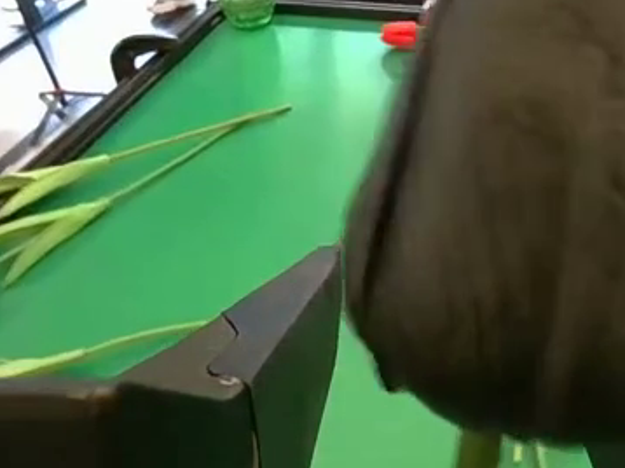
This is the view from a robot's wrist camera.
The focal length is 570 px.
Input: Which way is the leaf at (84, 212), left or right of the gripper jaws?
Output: The answer is left.
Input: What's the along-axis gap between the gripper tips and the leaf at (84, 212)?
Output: Approx. 33.0 cm.
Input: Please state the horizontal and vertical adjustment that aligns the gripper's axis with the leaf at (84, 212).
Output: Move the gripper 25.5 cm left and 12.8 cm down.
